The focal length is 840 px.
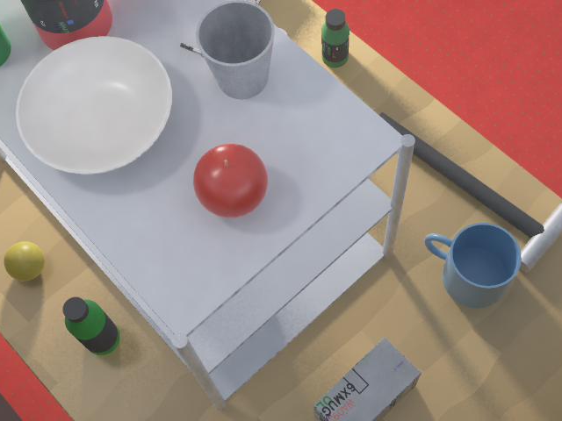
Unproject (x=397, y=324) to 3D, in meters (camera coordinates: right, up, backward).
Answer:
(0.160, -0.158, -1.166)

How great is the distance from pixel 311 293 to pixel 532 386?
0.32m

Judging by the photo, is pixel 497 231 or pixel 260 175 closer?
pixel 260 175

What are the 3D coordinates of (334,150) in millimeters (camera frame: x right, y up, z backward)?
(56, 64, -896)

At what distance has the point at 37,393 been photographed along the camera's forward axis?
6.728ft

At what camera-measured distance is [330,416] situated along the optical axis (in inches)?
41.11

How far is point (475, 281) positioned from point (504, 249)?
0.06 meters

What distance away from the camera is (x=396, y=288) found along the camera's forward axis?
3.896ft

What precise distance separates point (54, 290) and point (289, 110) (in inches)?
19.73

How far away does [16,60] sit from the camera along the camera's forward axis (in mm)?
964

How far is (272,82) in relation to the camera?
93.3 cm

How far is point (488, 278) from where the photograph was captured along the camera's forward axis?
46.53 inches

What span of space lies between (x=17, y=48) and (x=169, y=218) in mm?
290

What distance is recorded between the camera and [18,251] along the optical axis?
1.18 m

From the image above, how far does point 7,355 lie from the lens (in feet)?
6.87

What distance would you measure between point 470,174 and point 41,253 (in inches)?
24.71

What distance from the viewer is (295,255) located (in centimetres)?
102.8

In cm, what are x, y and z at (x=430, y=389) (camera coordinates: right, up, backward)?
(19.9, -23.9, -112.9)

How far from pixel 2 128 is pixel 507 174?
71.8cm
